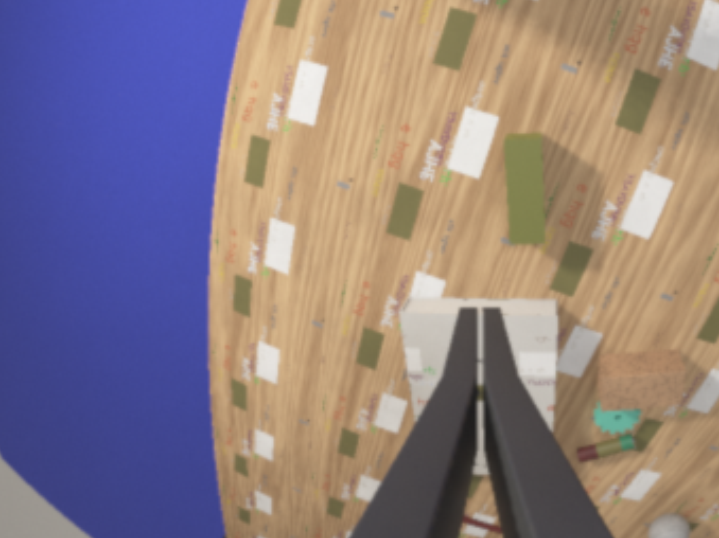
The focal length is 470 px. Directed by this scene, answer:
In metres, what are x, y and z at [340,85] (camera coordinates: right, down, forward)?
(-0.022, -0.163, 0.402)

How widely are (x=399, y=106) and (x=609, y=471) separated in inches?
18.48

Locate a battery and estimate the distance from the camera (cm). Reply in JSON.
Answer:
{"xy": [605, 447], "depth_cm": 43.7}

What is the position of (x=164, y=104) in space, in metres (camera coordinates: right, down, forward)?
(-0.662, -0.513, 1.401)

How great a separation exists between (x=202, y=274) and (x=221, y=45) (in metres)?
0.76

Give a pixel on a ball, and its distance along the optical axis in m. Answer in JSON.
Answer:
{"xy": [669, 532], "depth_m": 0.427}

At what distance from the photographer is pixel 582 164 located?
351 millimetres

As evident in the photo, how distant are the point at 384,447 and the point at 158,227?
1343 millimetres

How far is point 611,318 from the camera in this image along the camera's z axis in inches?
15.51

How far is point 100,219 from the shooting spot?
67.99 inches

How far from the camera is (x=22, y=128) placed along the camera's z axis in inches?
69.58

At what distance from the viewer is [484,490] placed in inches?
21.29

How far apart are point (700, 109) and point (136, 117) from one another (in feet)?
5.34

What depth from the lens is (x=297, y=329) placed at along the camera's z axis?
0.53 metres

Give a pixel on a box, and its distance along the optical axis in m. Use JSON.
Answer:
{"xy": [641, 380], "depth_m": 0.366}

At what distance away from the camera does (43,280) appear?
2.11 meters

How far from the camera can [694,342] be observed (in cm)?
37.1

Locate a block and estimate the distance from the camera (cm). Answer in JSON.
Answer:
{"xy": [524, 187], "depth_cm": 34.3}
